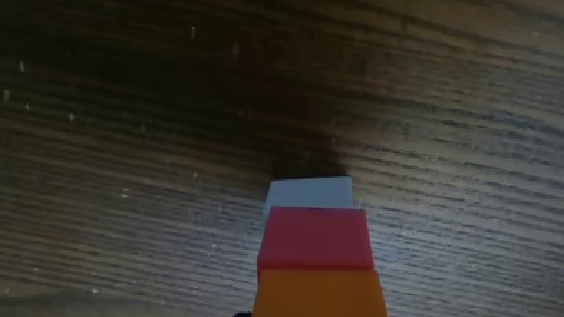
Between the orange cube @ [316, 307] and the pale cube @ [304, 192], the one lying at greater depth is the pale cube.
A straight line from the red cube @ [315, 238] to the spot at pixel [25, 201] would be 106 millimetres long.
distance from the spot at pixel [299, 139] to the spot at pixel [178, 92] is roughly 39 millimetres
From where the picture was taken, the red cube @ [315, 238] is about 111 millimetres away.
